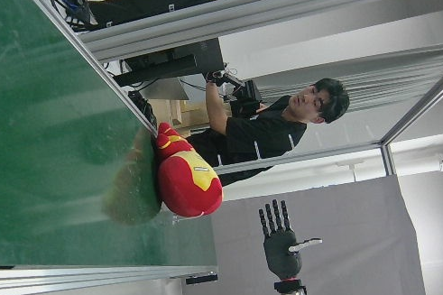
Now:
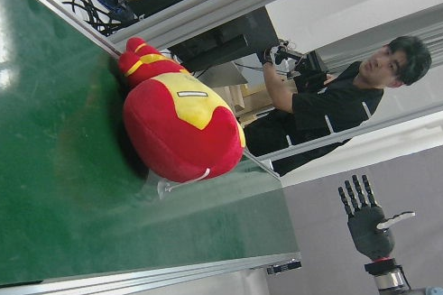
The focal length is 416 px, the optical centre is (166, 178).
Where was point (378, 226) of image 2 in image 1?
[290, 249]
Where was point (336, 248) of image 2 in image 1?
[249, 265]
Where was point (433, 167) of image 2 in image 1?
[341, 201]
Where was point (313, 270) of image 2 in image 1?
[227, 284]
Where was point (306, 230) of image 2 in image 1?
[225, 246]
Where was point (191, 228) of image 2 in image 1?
[134, 233]
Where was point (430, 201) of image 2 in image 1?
[335, 231]
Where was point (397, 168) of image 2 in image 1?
[311, 198]
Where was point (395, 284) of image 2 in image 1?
out of view
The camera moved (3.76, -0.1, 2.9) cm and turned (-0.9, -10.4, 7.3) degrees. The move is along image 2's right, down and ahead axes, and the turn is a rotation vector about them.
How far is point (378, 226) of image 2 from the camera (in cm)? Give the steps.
Match in image 1: (290, 249)
Lens distortion: small
Without the rotation = (290, 249) rotated by (0.9, 10.4, -7.3) degrees = (386, 225)
Disparity in x = 386 - 378 = 8 px, too small to triangulate
Estimated depth ≈ 123.3 cm
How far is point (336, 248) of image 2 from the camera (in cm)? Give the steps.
Match in image 1: (249, 265)
Lens distortion: small
Without the rotation = (249, 265) rotated by (0.9, 10.4, -7.3) degrees = (342, 246)
Disparity in x = 342 - 336 = 6 px, too small to triangulate
Estimated depth ≈ 163.1 cm
